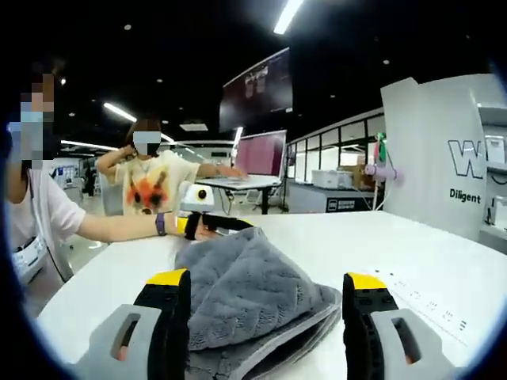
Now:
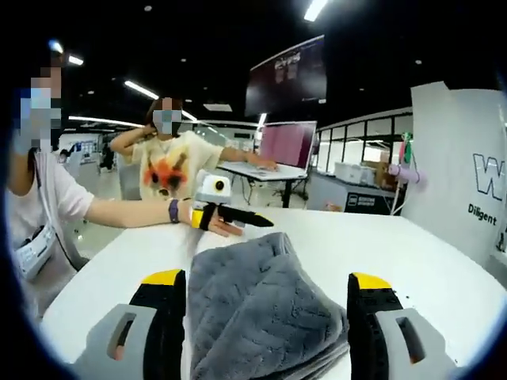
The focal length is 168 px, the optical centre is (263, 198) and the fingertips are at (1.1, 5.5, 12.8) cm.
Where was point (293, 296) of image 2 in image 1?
[262, 263]
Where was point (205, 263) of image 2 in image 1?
[188, 256]
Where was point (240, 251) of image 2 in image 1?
[221, 245]
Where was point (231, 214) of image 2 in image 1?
[215, 222]
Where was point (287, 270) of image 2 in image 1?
[258, 246]
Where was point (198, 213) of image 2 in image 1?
[183, 220]
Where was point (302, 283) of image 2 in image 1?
[271, 253]
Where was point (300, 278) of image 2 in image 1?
[269, 250]
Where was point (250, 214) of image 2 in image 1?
[232, 220]
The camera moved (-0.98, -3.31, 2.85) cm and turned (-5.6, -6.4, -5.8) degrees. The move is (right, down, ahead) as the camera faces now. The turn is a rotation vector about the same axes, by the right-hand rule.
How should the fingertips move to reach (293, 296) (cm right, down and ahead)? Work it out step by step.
Match in image 1: (262, 263)
Lens distortion: too large to triangulate
Depth by eye ≈ 12.6 cm
Right of the camera ≈ 2.6 cm
Down from the camera ≈ 8.5 cm
Offset = (right, down, depth) - fingertips = (2.6, 8.5, 12.6) - (1.1, 5.5, 12.8) = (1.5, 3.0, -0.2) cm
Between the fingers? no
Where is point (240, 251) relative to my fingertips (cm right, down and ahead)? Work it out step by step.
Match in image 1: (221, 245)
Lens distortion: small
Corrected for the turn = (221, 245) rotated by (5.6, 6.4, 5.8) degrees = (238, 224)
Parallax in y = 224 - 251 = -27 px
Pixels from centre = 224 - 198 = 26 px
Depth = (focal length × move down - pixels from centre × move ahead) / parallax = (168 × (-3.31) - 26 × 2.85) / (-27) = (-556.08 - 74.1) / (-27) = -630.18 / (-27) = 23.3 cm
Right of the camera ≈ -3.3 cm
Down from the camera ≈ 7.6 cm
Offset = (right, down, depth) - fingertips = (-3.3, 7.6, 23.3) - (1.1, 5.5, 12.8) = (-4.4, 2.1, 10.5) cm
Between the fingers? no
